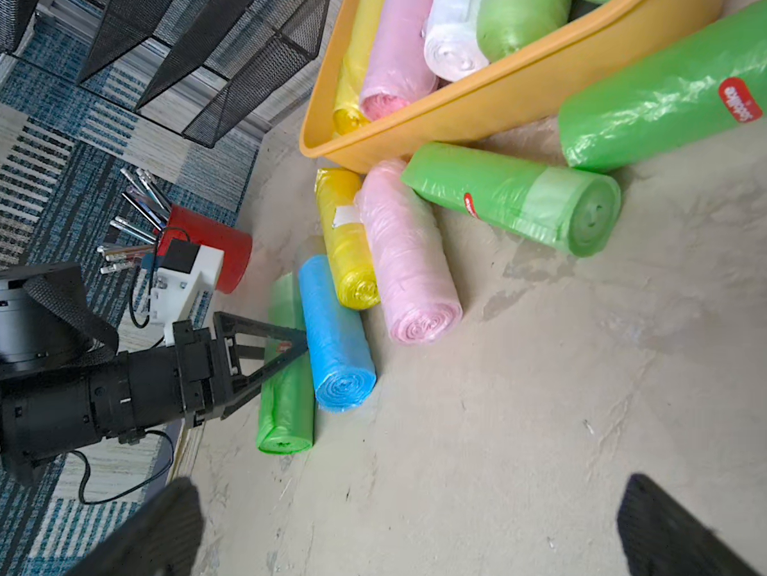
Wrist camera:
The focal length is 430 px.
(1) If the green roll @ (557, 205) and the blue roll @ (344, 368) swapped places, would the green roll @ (557, 205) look smaller to the camera afterward?
Solution: yes
(2) Scanning this image left to right, as in English, would you reach the green roll @ (557, 205) after or before the centre?
Solution: after
(3) Turn the photo upside down with a half-turn. Is the green roll @ (557, 205) then to the right or left of the blue roll @ (344, 368)?
Solution: left
